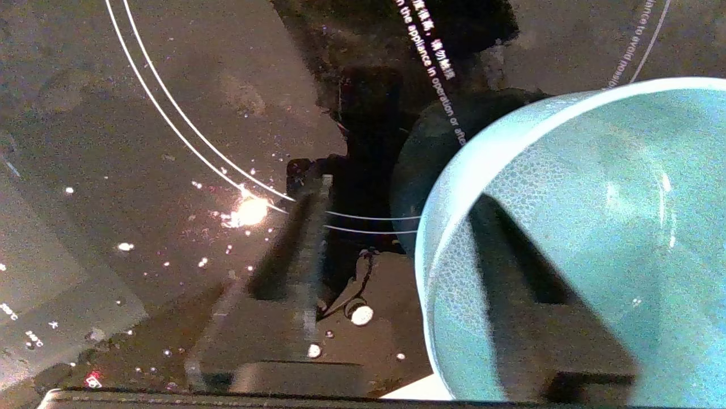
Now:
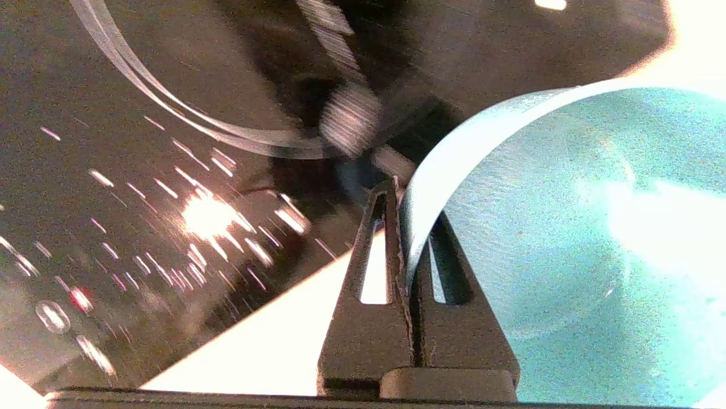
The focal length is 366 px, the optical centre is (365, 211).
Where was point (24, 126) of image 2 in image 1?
[34, 175]
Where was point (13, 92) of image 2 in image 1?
[23, 132]
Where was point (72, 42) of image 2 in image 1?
[98, 71]
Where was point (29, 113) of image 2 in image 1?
[40, 158]
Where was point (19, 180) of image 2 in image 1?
[25, 239]
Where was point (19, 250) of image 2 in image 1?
[22, 321]
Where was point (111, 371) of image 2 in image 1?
out of view
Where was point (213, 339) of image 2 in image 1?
out of view
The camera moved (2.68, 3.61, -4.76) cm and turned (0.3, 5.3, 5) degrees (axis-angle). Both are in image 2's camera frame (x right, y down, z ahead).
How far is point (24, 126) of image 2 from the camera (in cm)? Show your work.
Same point in image 1: (34, 175)
Lens distortion: too large to triangulate
Estimated depth ≈ 15.9 cm
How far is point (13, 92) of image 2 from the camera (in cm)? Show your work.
Same point in image 1: (23, 132)
Lens distortion: too large to triangulate
Estimated depth ≈ 15.5 cm
